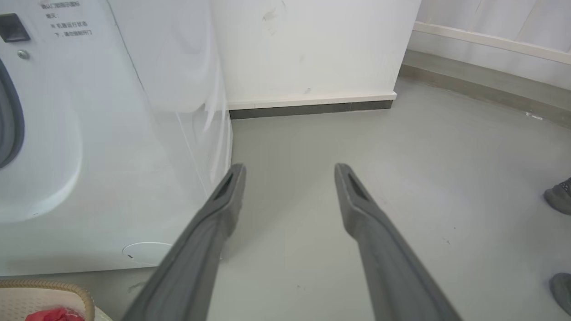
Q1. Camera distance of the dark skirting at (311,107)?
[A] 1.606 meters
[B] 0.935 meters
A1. B

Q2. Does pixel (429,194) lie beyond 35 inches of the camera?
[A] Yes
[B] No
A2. B

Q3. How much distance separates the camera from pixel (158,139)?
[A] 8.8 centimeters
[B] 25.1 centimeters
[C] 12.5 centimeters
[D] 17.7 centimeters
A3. B

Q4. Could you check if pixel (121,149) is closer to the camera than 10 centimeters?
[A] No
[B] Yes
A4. A

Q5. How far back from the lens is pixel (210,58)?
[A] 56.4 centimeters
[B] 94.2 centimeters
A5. A

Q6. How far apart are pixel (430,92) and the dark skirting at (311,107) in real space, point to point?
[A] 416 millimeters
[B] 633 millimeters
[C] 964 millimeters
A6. B

